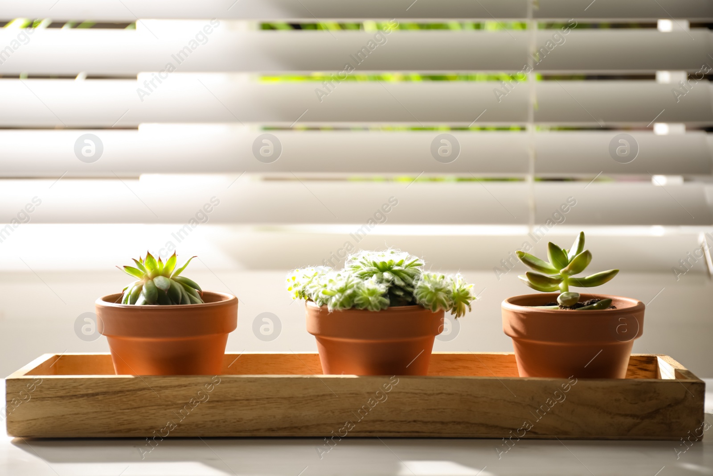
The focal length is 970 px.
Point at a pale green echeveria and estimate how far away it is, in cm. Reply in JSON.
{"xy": [565, 272], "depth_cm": 62.4}
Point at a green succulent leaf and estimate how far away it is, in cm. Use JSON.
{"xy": [593, 279], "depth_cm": 62.1}
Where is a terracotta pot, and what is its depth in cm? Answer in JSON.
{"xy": [572, 337], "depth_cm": 60.1}
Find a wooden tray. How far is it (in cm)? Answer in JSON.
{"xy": [356, 403], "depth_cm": 59.7}
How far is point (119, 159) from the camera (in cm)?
72.8
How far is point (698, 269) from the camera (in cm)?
72.9
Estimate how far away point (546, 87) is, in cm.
72.5
